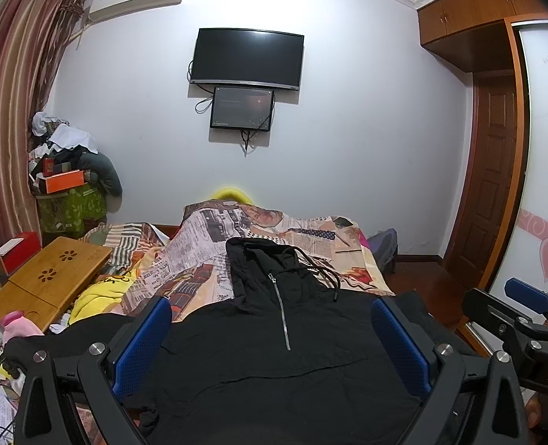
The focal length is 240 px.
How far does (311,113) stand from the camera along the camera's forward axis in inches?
60.00

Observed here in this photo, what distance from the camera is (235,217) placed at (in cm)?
89.4

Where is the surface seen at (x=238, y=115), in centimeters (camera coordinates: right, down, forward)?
(-22.1, -68.5, 141.0)

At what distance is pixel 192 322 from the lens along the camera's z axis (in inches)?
17.54

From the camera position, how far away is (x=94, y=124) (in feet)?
4.366

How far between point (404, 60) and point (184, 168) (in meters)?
1.948

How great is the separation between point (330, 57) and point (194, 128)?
3.595ft

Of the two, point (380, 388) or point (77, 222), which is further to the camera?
point (77, 222)

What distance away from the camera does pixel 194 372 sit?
0.316 metres

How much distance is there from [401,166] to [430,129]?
0.467 meters

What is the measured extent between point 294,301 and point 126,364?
18.18 inches

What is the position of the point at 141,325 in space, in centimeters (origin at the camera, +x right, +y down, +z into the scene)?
(-5.6, 4.3, 8.3)

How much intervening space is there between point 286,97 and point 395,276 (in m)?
1.611

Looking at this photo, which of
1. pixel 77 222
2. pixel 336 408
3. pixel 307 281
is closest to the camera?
pixel 336 408

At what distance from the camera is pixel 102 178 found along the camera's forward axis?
1330 millimetres

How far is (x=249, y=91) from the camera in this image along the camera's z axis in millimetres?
1362

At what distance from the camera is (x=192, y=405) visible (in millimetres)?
249

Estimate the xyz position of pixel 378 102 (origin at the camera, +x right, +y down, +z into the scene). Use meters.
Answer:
(0.790, -0.918, 1.528)

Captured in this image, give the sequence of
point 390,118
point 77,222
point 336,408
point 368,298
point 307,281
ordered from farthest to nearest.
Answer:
point 390,118, point 77,222, point 307,281, point 368,298, point 336,408

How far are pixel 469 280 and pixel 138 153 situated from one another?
290.2 centimetres

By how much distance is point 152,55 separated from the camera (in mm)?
1236

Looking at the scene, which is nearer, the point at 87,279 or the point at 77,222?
the point at 87,279
